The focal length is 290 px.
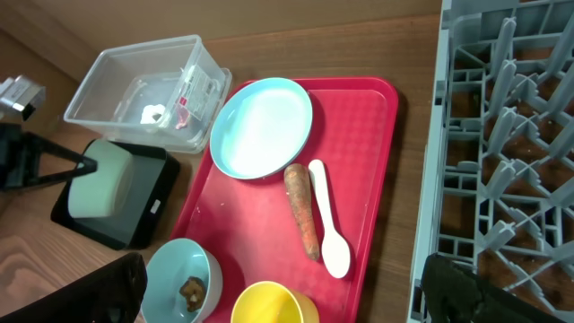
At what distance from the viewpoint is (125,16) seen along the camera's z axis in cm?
68.4

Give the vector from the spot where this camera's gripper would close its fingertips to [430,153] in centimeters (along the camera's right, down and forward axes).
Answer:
(13.2, -4.1, 16.6)

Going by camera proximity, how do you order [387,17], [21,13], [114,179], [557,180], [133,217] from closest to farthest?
[557,180] → [114,179] → [387,17] → [133,217] → [21,13]

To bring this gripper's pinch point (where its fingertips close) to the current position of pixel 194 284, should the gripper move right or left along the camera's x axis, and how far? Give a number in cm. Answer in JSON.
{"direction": "left", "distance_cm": 12.3}

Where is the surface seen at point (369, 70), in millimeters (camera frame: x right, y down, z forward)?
(131, -140, 448)

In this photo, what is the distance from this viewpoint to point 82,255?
551 millimetres

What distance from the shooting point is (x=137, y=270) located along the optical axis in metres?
0.09

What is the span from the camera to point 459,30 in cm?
35.8

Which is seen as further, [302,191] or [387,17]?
[387,17]

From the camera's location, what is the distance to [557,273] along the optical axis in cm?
26.5

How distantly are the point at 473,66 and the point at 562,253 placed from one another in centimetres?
23.2

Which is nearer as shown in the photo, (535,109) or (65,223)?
(535,109)

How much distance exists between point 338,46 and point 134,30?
0.54 meters

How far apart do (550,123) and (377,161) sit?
0.18 m

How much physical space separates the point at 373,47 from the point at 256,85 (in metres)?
0.20

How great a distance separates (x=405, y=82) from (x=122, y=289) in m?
0.42

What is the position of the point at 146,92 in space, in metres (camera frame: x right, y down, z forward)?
(-0.321, -0.159, 0.677)

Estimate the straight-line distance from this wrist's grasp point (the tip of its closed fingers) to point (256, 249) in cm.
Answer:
32.1

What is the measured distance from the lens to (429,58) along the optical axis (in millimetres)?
413

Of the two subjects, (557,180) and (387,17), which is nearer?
(557,180)

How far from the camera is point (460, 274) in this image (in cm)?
7.6

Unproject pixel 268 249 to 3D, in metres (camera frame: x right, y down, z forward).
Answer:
(-0.021, 0.120, 0.394)

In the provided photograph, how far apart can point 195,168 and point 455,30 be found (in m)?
0.44

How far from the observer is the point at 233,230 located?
0.43 meters

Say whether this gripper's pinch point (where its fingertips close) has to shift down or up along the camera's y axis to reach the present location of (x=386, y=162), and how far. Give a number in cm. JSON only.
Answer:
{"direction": "up", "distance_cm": 3.3}

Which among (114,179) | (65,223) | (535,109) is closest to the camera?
(535,109)

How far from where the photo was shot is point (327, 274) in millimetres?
350
